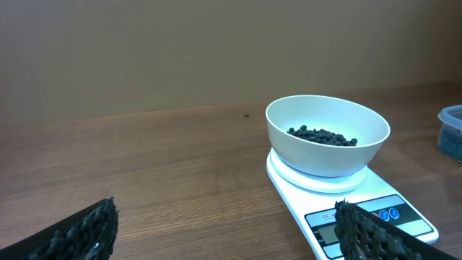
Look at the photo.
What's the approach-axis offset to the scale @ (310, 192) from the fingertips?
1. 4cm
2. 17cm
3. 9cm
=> 2.
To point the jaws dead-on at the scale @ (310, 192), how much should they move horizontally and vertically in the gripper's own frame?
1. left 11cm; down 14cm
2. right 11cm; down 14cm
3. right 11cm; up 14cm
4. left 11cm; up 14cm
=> 2.
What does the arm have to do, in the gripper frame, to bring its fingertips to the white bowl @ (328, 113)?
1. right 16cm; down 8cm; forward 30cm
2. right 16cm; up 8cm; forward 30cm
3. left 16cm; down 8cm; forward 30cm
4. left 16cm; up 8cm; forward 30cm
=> 1.
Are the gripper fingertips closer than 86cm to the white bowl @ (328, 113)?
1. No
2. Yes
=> 2.
